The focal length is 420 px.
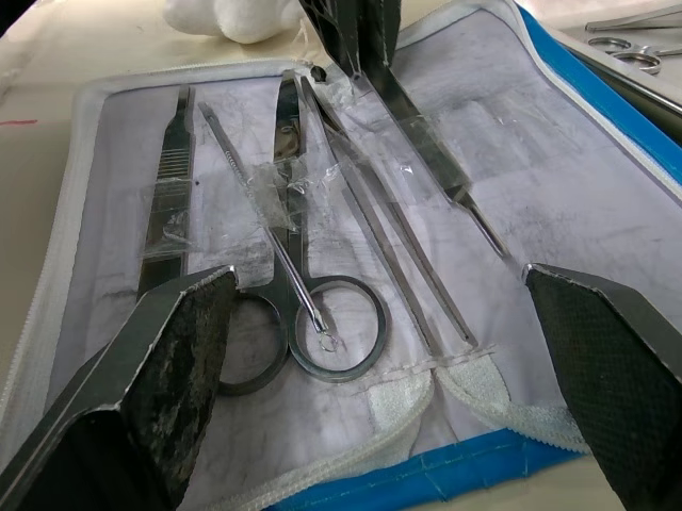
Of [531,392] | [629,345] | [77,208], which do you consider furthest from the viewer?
[77,208]

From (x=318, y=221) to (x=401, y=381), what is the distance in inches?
1.94

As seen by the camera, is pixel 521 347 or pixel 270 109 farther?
pixel 270 109

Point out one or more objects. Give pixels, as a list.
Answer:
- ring-handled scissors (310, 320)

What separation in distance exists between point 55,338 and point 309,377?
5.5 cm

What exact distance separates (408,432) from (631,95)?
5.21 inches

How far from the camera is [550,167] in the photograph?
0.395ft

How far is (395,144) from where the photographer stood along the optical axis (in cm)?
13.3

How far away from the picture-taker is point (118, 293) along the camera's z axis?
0.101 m

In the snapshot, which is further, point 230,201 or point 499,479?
point 230,201

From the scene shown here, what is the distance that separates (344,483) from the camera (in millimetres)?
76

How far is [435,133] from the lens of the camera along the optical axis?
0.132 m

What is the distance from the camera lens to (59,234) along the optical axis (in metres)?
0.108

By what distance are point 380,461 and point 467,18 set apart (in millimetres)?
163

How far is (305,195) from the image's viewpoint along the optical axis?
12.1cm

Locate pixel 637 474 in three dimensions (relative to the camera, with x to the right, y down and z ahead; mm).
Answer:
(46, 34, 64)

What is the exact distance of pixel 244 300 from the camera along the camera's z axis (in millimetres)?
104

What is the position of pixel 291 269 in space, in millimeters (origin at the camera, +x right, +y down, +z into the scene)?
(-13, 4, 105)
